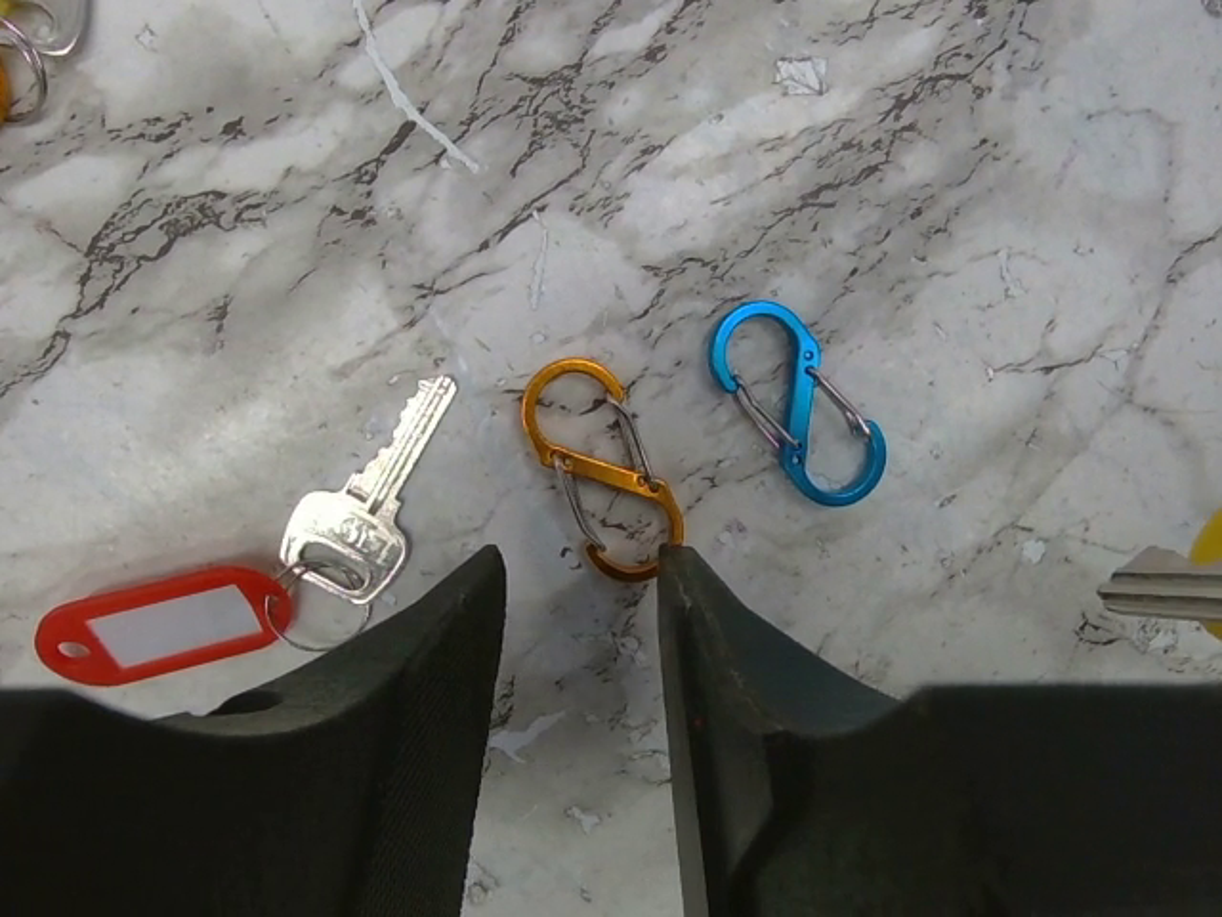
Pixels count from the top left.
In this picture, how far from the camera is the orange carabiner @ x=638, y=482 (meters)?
0.164m
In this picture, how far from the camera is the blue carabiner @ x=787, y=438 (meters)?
0.162m
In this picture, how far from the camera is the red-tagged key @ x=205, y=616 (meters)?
0.152m
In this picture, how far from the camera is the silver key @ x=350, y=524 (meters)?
0.158m
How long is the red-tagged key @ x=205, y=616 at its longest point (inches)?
1.9in
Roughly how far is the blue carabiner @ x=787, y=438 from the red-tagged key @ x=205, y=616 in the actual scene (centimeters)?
12.7cm
